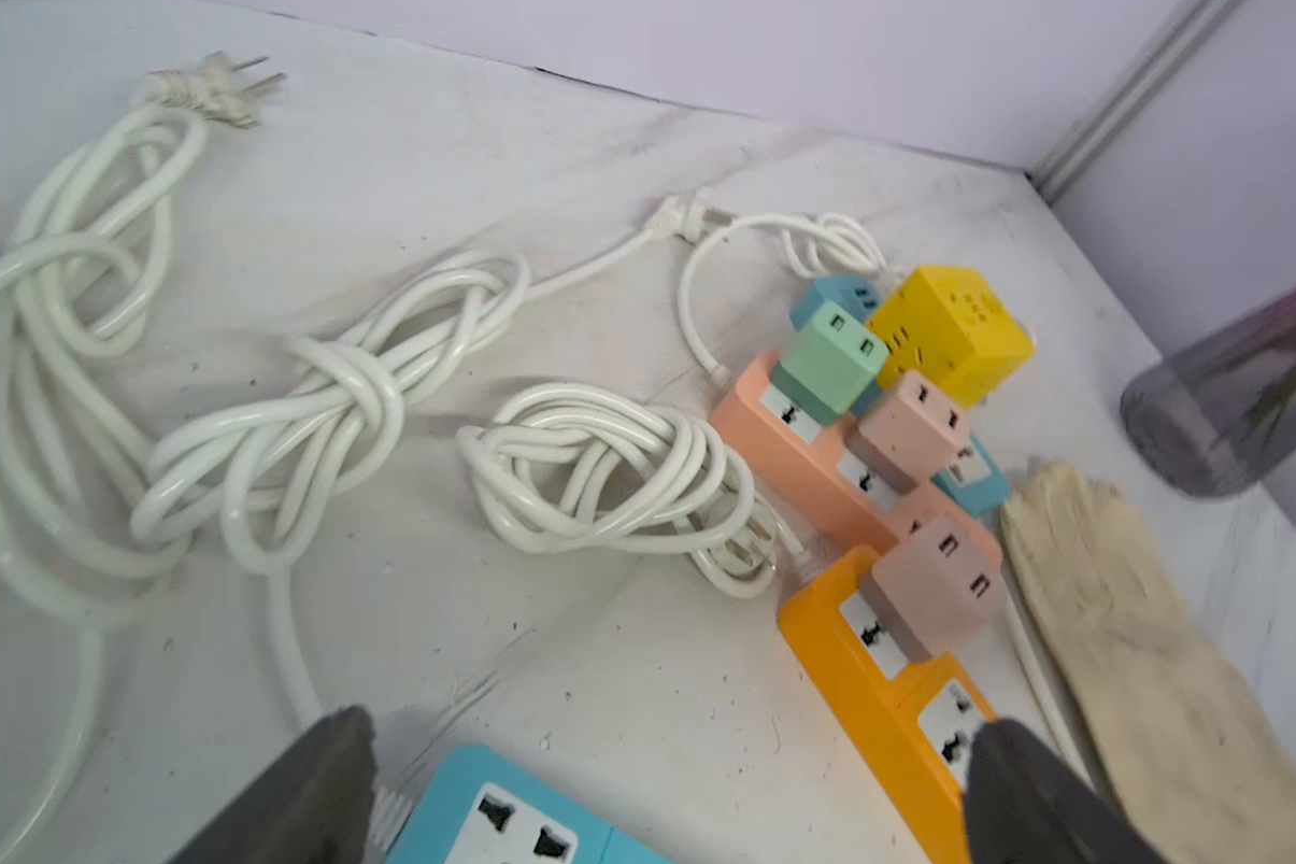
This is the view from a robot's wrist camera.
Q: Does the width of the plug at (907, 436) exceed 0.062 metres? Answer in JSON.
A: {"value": false}
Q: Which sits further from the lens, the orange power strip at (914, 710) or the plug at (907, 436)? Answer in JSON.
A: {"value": "plug"}
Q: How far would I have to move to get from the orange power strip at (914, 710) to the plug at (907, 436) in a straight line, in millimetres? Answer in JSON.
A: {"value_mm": 114}
